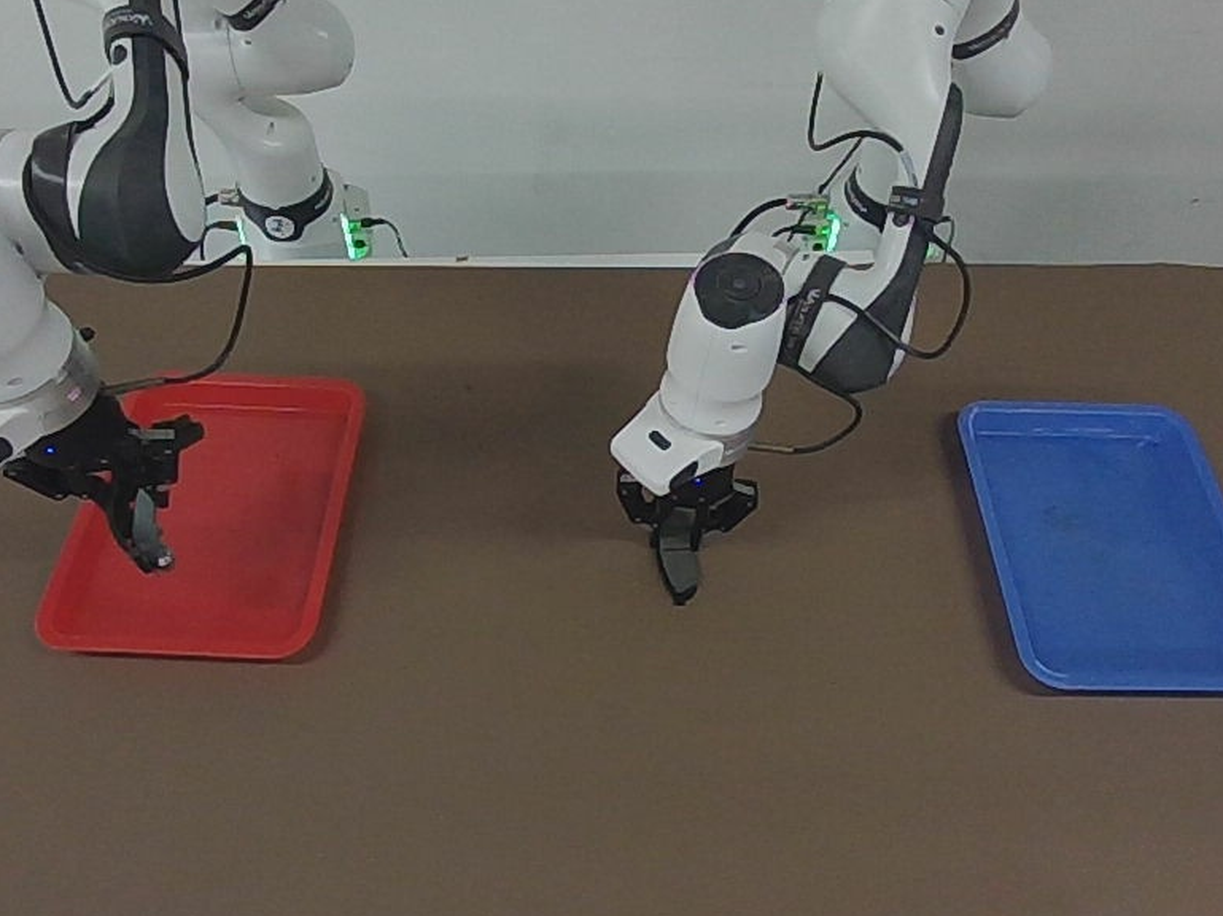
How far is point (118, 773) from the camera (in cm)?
86.3
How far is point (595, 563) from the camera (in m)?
0.996
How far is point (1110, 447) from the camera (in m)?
1.087
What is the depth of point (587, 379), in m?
1.141
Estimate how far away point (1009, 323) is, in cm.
119.9
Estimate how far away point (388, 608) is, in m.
0.964
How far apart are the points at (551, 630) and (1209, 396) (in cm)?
82.1
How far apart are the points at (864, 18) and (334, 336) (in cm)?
69.5
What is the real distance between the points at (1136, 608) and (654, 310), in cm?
61.8
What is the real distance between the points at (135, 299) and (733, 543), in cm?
78.7
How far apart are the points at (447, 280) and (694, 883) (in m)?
0.763
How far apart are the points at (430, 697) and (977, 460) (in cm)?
62.2
